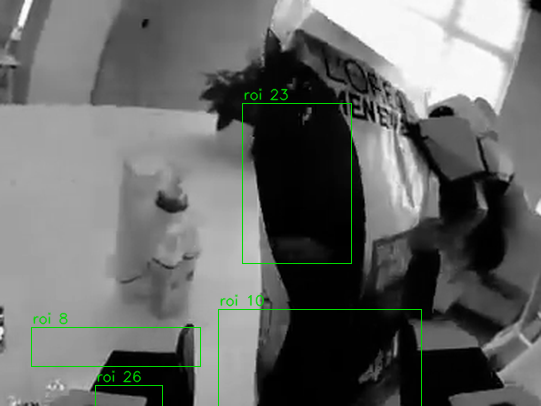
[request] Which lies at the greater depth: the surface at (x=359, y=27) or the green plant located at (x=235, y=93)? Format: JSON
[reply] {"estimate": "surface at (x=359, y=27)"}
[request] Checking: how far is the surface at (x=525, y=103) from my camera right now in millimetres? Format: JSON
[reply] {"estimate_mm": 1682}
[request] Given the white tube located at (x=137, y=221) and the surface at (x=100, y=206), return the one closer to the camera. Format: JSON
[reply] {"estimate": "white tube located at (x=137, y=221)"}
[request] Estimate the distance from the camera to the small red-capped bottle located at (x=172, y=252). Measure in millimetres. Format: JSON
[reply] {"estimate_mm": 311}
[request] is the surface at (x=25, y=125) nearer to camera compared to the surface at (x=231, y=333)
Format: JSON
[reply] {"estimate": false}
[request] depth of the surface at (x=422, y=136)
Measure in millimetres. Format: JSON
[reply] {"estimate_mm": 123}
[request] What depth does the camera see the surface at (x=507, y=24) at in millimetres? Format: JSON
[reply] {"estimate_mm": 1609}
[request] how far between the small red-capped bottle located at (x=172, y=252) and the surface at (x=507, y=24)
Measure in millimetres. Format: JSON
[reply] {"estimate_mm": 2763}
